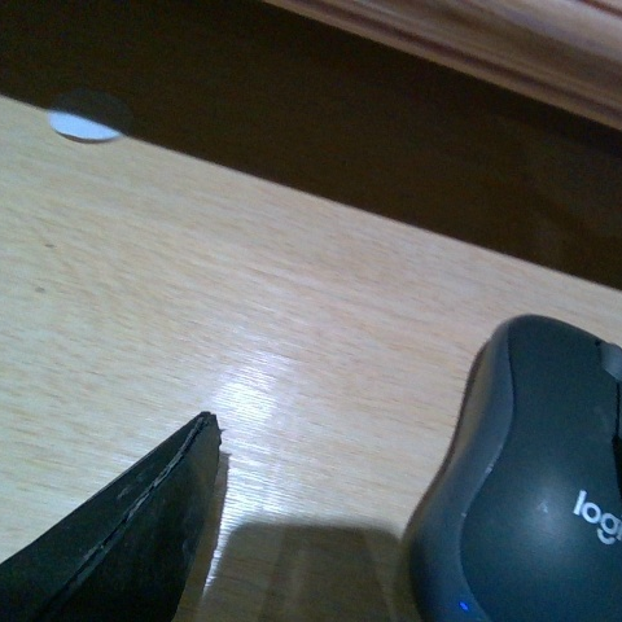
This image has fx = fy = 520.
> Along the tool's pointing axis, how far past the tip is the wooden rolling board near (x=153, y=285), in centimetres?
5.5 cm
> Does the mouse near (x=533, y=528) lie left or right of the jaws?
right
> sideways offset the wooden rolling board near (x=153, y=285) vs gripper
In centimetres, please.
left by 7.3 cm
